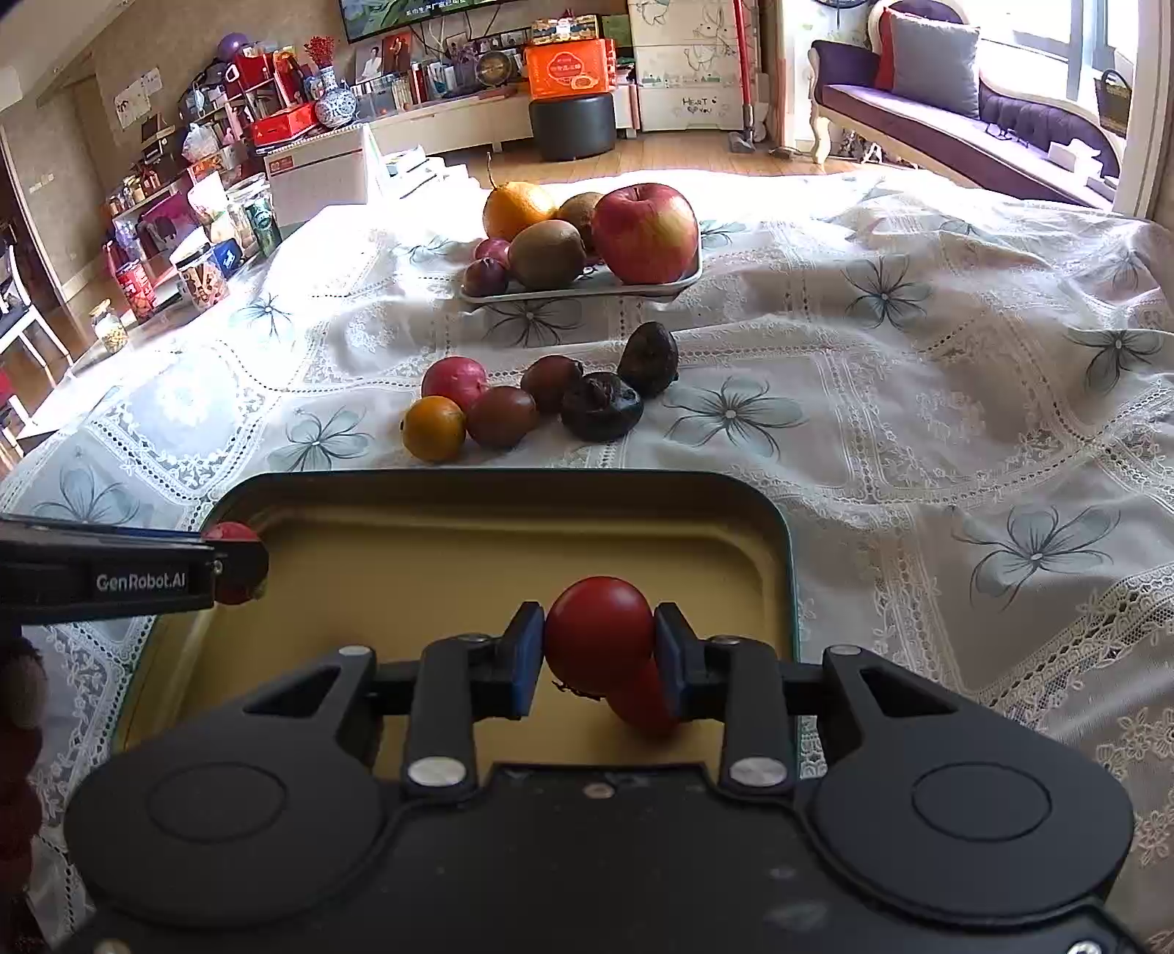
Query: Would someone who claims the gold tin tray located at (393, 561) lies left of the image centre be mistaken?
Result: No
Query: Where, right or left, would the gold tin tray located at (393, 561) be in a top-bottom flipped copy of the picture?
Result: Left
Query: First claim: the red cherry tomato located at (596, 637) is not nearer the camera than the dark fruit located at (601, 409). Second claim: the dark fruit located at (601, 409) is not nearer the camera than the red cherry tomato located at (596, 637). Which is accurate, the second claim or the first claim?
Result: The second claim
